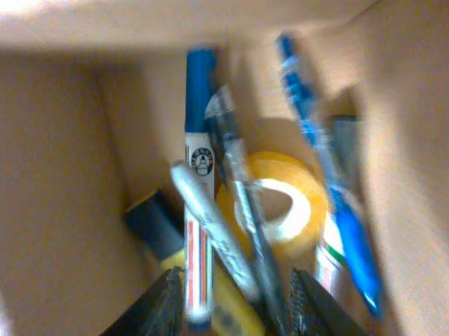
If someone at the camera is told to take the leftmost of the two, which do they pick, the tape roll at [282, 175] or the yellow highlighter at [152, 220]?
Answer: the yellow highlighter
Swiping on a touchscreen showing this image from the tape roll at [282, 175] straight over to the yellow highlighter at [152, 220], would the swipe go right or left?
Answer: left
